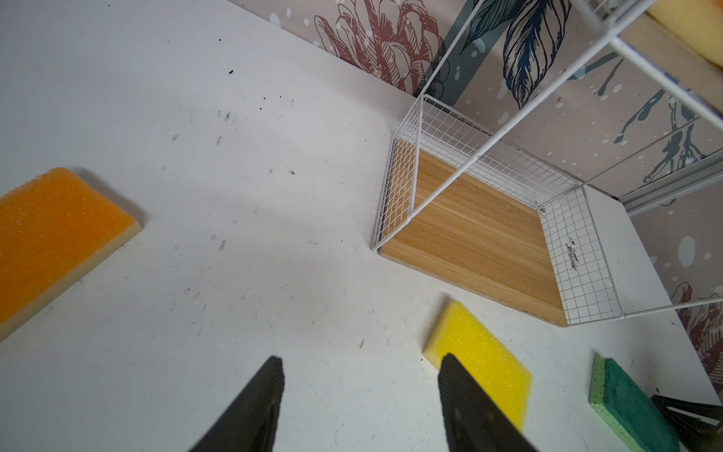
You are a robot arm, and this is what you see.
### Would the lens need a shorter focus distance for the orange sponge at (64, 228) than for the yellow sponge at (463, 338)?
Yes.

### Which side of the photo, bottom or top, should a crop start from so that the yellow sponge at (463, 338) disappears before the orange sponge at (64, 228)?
Bottom.

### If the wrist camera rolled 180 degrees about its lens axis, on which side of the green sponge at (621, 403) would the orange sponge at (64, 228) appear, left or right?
Right.

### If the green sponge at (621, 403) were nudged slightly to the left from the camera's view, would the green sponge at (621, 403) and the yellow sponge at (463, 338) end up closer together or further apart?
Closer together.

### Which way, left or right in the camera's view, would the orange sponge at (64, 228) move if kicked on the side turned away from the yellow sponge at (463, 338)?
Right.

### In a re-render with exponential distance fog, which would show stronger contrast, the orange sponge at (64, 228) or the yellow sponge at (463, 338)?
The orange sponge.

